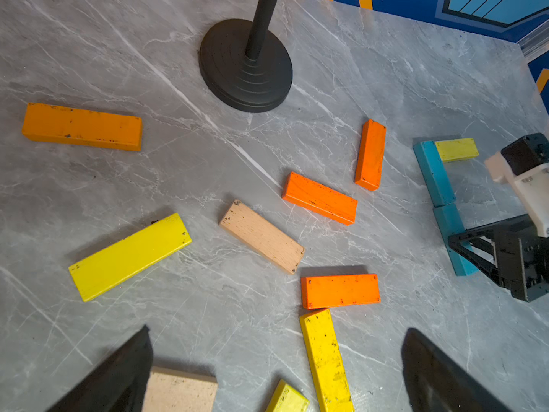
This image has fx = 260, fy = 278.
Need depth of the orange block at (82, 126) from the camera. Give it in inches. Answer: 9.0
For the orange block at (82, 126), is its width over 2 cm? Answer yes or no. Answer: Yes.
